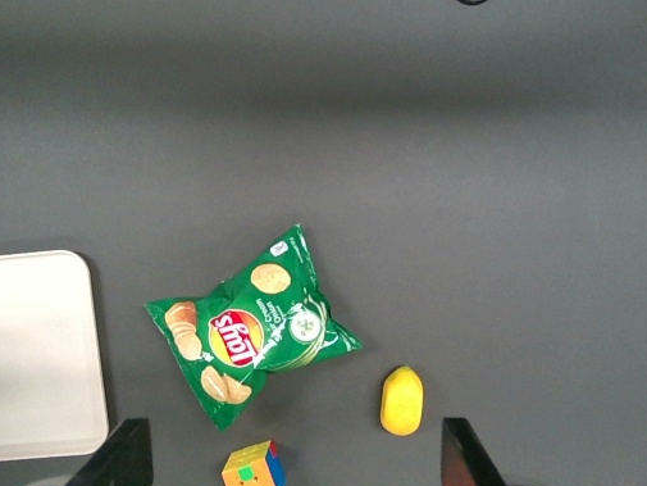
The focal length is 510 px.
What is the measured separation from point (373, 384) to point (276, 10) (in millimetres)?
447

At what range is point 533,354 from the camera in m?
0.603

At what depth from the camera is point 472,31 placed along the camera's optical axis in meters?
0.574

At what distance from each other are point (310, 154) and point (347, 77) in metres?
0.096

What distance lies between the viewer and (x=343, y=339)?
1.880 ft

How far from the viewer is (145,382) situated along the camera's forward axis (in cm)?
61.9

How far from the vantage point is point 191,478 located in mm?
629

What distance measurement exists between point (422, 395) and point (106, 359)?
380 millimetres

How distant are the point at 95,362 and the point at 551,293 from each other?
0.549m

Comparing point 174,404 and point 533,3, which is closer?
point 533,3

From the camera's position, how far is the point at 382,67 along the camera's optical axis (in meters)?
0.580

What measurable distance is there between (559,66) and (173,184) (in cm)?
45.8

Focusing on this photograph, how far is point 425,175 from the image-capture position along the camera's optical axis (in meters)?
0.588

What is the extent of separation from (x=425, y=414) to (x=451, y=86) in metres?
0.389

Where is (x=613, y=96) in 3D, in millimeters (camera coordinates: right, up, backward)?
(325, 164, -578)

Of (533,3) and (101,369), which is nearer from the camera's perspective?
(533,3)

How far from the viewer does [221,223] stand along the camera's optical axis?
1.965 ft

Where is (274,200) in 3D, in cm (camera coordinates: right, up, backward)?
(-5.7, 4.9, -59.5)

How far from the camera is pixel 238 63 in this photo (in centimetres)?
58.2

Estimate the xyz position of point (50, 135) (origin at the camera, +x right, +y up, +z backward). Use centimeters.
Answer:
(-31.5, 12.4, -59.3)
